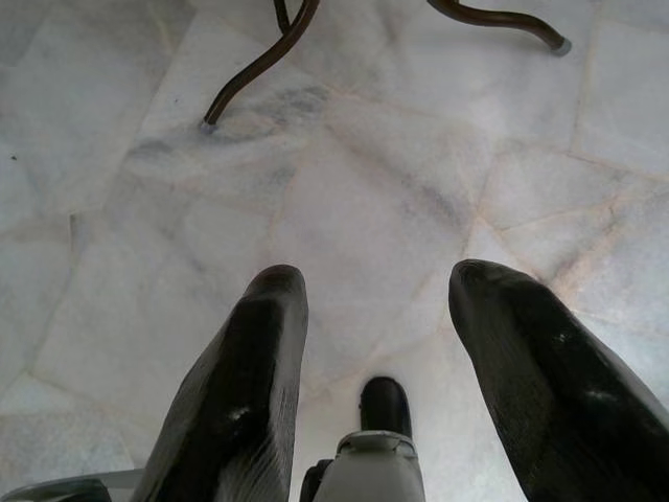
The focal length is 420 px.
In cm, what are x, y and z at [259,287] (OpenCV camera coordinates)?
(-1.4, 0.8, 8.2)

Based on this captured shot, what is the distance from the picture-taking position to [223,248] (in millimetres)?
723

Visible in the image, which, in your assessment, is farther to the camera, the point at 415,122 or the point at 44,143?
the point at 44,143

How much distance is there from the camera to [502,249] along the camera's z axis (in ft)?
2.159

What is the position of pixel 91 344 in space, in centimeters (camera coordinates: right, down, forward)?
(-41.8, 17.0, 72.3)

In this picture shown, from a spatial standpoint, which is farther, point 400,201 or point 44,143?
point 44,143

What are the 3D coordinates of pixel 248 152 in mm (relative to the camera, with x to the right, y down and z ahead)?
(-154, -170, 760)

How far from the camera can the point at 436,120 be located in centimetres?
72.4

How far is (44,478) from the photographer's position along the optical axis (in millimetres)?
686

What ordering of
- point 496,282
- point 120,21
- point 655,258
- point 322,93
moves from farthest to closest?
point 120,21 → point 322,93 → point 655,258 → point 496,282

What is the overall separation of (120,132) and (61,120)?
0.144m

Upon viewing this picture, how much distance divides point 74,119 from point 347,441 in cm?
84.3

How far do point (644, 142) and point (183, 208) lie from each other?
2.559ft

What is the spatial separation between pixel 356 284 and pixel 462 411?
24.3 cm

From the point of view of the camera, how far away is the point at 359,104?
0.751m

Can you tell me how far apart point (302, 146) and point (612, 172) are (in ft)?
1.671

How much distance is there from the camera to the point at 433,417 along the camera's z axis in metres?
0.616

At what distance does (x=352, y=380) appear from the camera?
0.643 meters

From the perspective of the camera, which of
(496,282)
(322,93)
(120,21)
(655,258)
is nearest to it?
(496,282)

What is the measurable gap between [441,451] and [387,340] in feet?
0.570

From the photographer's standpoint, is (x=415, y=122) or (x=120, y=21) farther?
(x=120, y=21)

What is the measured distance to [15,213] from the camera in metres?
0.828

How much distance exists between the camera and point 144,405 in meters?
0.687
